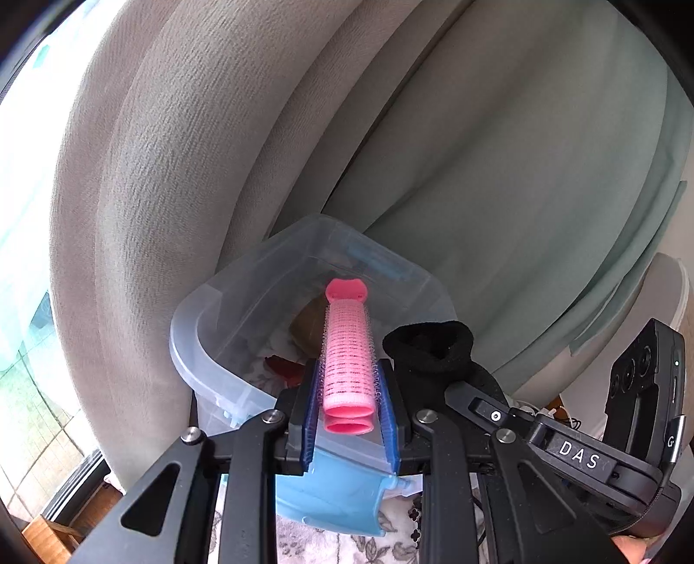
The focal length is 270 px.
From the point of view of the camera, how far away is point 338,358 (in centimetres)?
11.0

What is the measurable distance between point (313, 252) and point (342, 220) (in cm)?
9.3

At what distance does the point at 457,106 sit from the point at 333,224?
0.818 ft

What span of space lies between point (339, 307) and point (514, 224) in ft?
1.136

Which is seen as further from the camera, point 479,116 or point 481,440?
point 479,116

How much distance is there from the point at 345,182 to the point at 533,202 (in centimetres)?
28.9

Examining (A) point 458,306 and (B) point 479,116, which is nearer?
(B) point 479,116

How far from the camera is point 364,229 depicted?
1.313 ft

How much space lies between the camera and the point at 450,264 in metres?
0.396

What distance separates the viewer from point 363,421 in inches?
3.87

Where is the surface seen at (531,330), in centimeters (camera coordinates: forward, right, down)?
(40.5, 34.7, 6.0)

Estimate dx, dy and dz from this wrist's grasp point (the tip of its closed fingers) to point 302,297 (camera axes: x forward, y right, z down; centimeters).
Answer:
(21.7, -5.6, -3.5)

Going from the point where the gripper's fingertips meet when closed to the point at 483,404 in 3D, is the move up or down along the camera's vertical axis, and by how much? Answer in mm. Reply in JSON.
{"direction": "down", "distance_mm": 22}

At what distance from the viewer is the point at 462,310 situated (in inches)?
17.13

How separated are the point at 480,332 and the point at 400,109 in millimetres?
407

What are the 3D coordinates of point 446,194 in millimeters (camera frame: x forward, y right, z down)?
(343, 145, -148)

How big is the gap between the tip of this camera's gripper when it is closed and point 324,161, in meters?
0.285

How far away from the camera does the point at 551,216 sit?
31.2cm

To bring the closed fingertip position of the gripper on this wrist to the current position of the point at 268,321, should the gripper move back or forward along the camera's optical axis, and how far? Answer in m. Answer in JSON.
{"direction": "forward", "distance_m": 0.167}

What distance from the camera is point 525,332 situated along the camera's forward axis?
1.347ft

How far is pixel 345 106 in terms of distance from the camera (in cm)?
26.8

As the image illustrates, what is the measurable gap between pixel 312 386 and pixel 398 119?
358 millimetres

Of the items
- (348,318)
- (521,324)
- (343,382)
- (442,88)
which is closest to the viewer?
(343,382)

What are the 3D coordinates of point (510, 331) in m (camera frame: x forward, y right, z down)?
(0.419, 0.303, 0.062)

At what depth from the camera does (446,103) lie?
27.8 centimetres

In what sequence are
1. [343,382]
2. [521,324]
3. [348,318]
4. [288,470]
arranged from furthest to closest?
[521,324], [348,318], [343,382], [288,470]

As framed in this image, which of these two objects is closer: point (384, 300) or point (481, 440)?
point (481, 440)
